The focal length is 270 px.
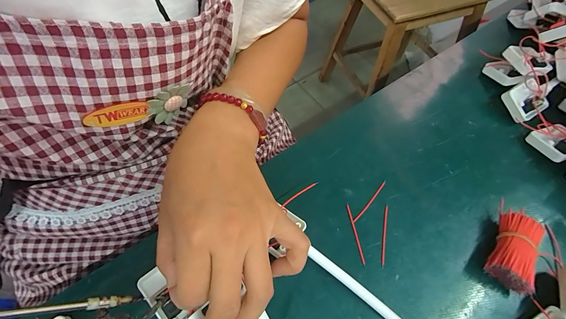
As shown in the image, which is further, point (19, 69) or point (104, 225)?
point (104, 225)

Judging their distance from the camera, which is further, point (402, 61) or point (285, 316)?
point (402, 61)

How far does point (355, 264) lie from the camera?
227 millimetres

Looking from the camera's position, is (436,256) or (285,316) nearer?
(285,316)

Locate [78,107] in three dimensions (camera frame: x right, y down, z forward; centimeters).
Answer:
(-13.0, -3.3, 17.1)

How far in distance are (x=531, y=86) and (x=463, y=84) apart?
0.07m

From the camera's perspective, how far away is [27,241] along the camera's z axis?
11.94 inches

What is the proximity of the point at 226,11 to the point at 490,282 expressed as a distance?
0.30 meters

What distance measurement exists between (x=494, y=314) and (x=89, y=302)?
29.3 cm

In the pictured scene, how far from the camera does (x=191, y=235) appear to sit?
15.1 cm

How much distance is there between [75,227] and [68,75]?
197mm

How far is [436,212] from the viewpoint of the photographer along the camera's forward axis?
0.833ft

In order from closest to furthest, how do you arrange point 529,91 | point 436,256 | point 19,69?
1. point 19,69
2. point 436,256
3. point 529,91

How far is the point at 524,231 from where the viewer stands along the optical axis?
0.718 feet

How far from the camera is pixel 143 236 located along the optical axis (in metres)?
0.32

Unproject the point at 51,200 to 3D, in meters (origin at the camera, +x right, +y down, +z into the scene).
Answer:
(-0.232, 0.041, 0.269)

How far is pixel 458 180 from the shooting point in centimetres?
27.1

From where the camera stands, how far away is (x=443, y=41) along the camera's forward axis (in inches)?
50.81

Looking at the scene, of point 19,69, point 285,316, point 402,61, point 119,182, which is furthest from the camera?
point 402,61

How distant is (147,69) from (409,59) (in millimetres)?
1429

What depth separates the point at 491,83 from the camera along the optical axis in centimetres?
33.2

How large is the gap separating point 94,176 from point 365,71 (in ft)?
3.90

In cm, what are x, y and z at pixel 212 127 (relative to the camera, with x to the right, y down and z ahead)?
(-5.1, -2.3, 19.5)
